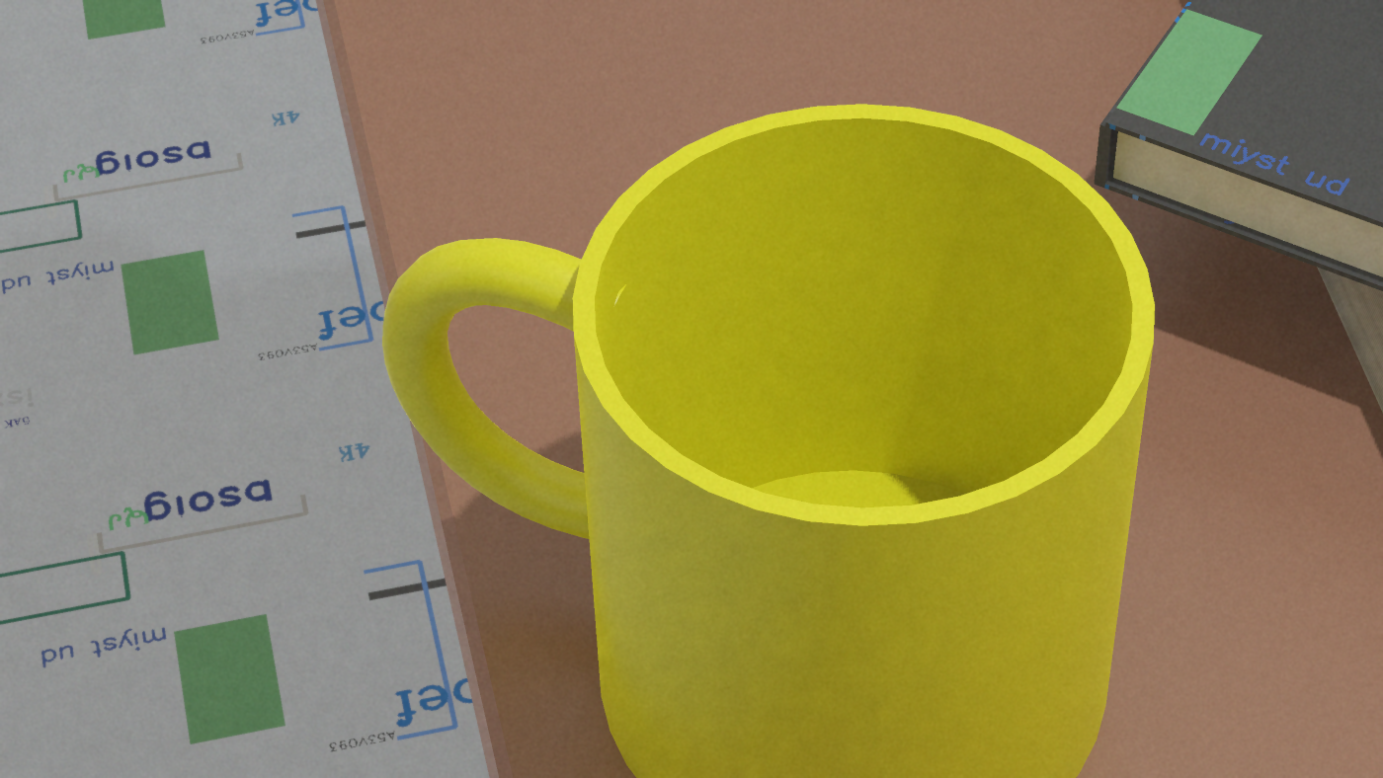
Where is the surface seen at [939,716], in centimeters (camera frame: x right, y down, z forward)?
(3.5, 4.5, 42.5)

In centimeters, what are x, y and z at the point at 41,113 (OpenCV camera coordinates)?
(-39.3, -16.7, 184.8)

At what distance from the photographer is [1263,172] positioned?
0.488m

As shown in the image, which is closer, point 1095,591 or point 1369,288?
point 1095,591

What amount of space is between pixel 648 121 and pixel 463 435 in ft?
0.368

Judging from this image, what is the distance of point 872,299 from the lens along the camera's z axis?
471mm

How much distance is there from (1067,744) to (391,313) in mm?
119

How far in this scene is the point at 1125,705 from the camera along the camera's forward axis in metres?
0.473

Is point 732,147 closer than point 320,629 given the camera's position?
Yes

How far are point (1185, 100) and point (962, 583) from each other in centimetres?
12.9

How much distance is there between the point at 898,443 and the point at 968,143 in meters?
0.070

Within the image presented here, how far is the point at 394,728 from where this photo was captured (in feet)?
5.039

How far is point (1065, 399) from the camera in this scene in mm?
460

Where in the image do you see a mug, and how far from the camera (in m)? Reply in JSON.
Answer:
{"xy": [829, 383], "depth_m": 0.485}

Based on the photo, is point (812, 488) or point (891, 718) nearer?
point (891, 718)

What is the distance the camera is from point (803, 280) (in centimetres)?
46.7

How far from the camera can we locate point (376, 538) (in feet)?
5.311

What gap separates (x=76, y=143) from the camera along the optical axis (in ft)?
6.002
